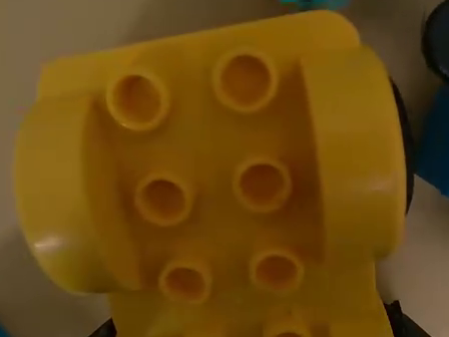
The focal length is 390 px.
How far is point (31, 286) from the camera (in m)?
0.104
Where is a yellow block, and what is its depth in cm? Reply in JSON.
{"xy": [213, 196], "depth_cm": 6.1}
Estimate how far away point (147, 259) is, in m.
0.065
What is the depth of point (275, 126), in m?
0.058
